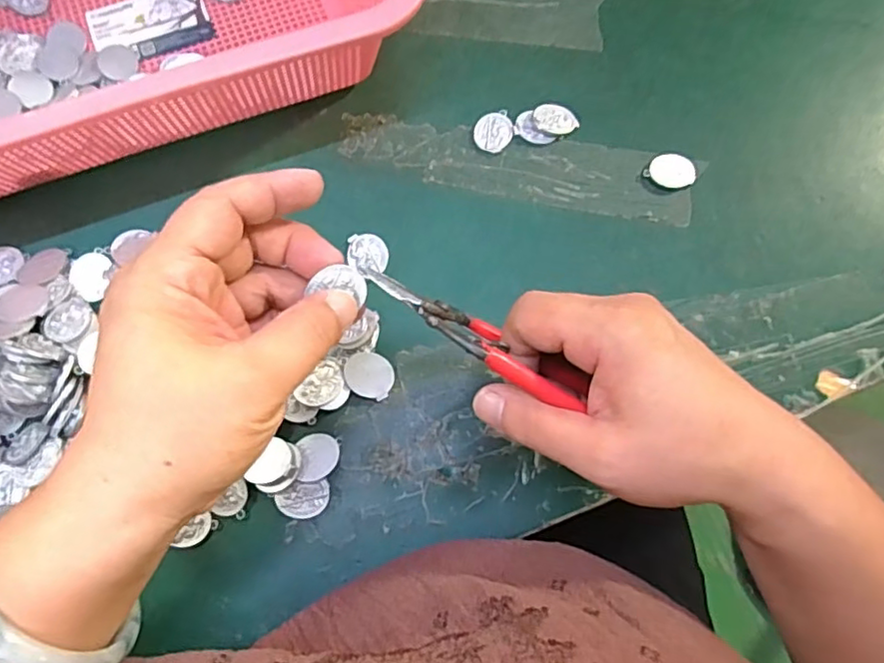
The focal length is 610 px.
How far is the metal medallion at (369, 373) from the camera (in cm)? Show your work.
Edge pixels: (343, 375), (395, 375)
Physical size ≈ 2.6 cm
Apparent size = 395 - 343 = 52 px
Depth = focal length * physical size / apparent size = 610 * 2.6 / 52 = 30.5 cm
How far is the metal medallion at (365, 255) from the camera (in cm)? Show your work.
Edge pixels: (345, 253), (389, 253)
Physical size ≈ 2.3 cm
Apparent size = 389 - 345 = 44 px
Depth = focal length * physical size / apparent size = 610 * 2.3 / 44 = 31.9 cm
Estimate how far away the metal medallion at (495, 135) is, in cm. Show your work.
Edge pixels: (493, 111), (493, 154)
Physical size ≈ 2.4 cm
Apparent size = 154 - 111 = 43 px
Depth = focal length * physical size / apparent size = 610 * 2.4 / 43 = 34.0 cm
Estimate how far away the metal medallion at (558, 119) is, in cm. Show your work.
Edge pixels: (532, 112), (579, 126)
Physical size ≈ 2.8 cm
Apparent size = sqrt((579 - 532)^2 + (126 - 112)^2) = 49 px
Depth = focal length * physical size / apparent size = 610 * 2.8 / 49 = 34.9 cm
